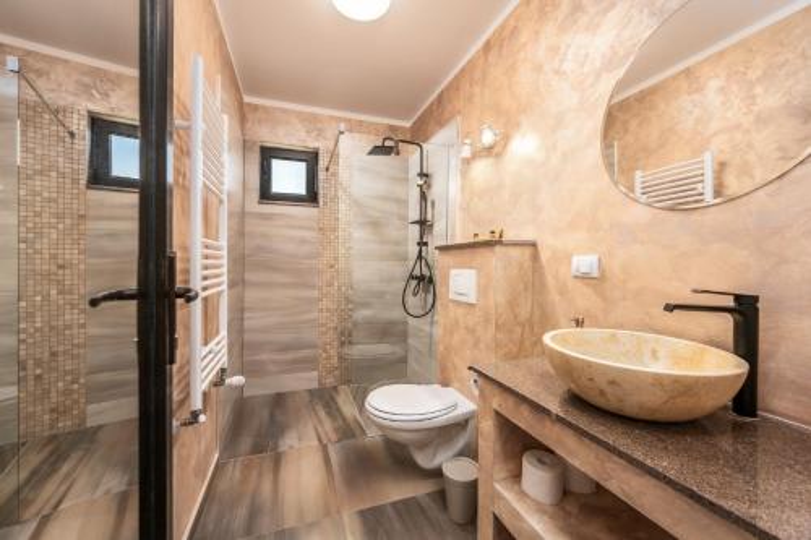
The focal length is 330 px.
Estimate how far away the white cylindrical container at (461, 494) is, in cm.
149.9
